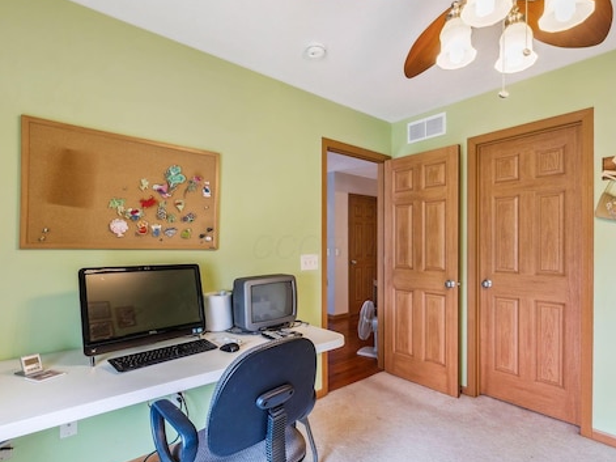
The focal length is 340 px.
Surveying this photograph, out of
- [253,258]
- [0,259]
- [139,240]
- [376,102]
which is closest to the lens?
[0,259]

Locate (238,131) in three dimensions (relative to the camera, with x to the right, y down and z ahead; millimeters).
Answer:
(-460, -670, 2417)

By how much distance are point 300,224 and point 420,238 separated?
1.11 m

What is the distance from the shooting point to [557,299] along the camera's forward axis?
2.29 metres

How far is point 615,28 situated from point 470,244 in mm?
1580

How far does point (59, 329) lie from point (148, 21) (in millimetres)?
1697

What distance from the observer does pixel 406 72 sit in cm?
187

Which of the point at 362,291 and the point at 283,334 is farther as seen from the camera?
the point at 362,291

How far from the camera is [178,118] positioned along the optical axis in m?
2.18

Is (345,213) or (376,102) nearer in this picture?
(376,102)

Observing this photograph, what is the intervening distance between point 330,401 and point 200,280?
147 centimetres

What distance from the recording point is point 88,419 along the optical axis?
5.96 feet

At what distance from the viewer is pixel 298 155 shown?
8.92 ft

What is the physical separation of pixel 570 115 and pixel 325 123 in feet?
5.78

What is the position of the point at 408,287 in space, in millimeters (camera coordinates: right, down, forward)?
(938, 523, 3081)

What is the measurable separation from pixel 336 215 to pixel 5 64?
4.31 m

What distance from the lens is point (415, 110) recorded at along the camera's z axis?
10.3 ft

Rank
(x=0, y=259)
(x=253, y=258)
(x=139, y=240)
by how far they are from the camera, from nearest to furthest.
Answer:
(x=0, y=259) < (x=139, y=240) < (x=253, y=258)

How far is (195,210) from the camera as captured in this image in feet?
7.19

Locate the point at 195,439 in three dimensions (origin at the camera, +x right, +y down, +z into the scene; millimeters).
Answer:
(-361, 678, 1120)

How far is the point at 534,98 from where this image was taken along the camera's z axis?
7.93 feet

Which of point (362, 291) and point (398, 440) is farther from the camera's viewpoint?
point (362, 291)

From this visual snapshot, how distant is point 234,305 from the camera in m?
2.13
